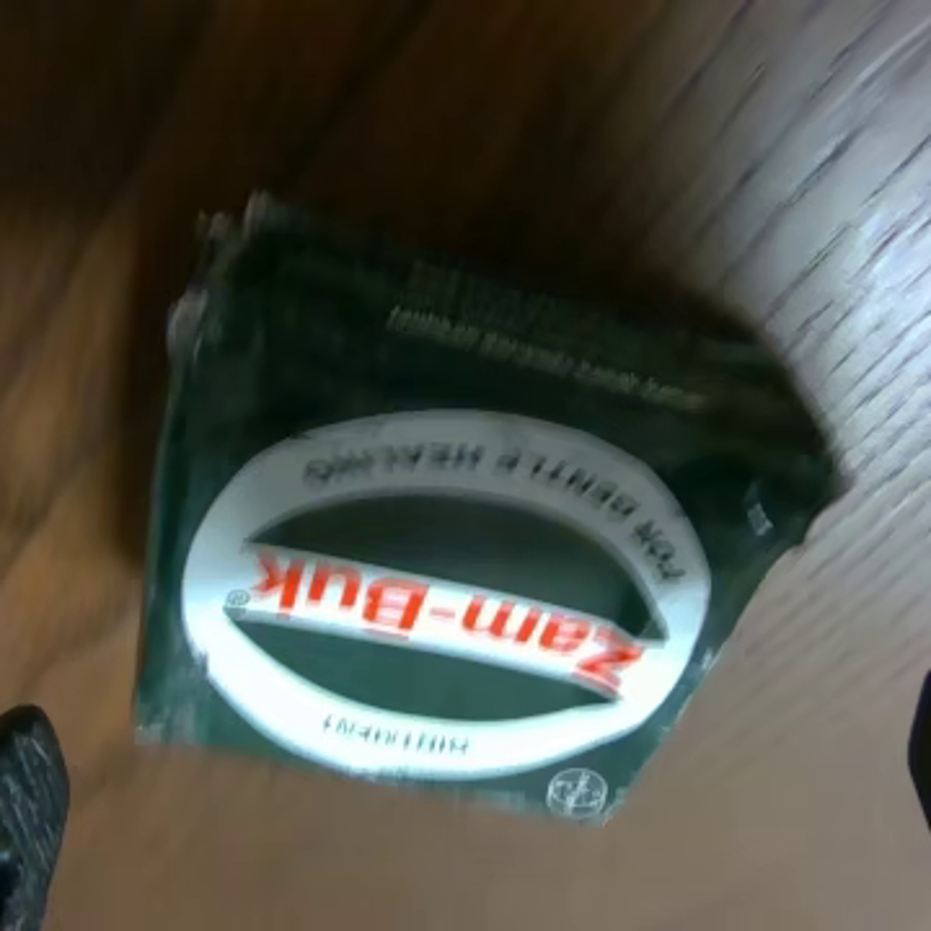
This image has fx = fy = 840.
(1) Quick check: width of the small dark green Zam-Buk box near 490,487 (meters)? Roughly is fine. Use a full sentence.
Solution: The real-world width of the small dark green Zam-Buk box near 490,487 is close to 0.06 meters.
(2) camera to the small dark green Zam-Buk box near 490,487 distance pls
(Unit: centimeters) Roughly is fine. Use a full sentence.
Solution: The camera sees the small dark green Zam-Buk box near 490,487 at a depth of 8 centimeters.
